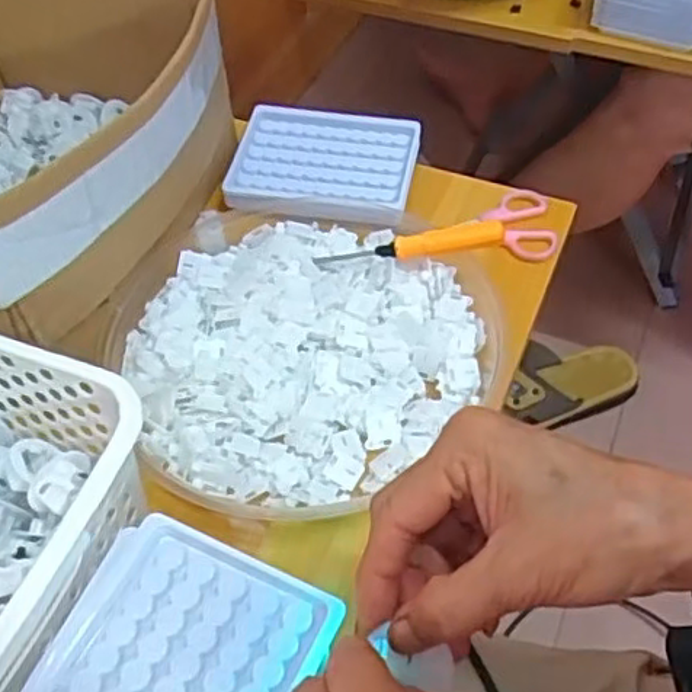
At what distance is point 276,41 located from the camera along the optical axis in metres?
1.329

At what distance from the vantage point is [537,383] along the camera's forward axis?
1.028 metres

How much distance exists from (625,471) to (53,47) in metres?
0.558

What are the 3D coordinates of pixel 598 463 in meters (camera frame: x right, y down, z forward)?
(0.082, 0.038, 0.273)

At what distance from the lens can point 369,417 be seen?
491 mm

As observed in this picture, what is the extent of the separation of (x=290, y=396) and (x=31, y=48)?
0.364 metres

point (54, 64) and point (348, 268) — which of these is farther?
point (54, 64)

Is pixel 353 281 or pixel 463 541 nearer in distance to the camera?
pixel 463 541

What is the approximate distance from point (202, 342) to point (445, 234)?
16.4 cm

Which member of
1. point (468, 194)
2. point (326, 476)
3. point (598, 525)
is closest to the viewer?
point (598, 525)

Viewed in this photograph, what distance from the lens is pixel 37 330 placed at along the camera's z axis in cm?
46.0

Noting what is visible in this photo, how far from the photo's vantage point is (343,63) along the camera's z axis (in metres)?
1.389

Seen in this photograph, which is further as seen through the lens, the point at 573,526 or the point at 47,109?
the point at 47,109

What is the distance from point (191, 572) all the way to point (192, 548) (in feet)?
0.034

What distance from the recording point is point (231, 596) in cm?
35.6

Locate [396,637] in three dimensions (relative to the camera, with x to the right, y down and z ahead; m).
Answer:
(0.017, 0.098, 0.287)

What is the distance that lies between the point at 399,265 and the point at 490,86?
0.934m

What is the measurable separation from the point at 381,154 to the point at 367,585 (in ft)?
1.327

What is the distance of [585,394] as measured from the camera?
40.85 inches

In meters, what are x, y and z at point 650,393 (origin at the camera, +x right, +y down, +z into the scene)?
(0.397, 0.062, 1.083)

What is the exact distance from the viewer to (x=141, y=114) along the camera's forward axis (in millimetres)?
467

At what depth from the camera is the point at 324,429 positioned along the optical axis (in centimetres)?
48.6

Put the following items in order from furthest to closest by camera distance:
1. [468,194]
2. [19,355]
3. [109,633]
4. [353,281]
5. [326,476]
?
[468,194] > [353,281] > [326,476] > [19,355] > [109,633]
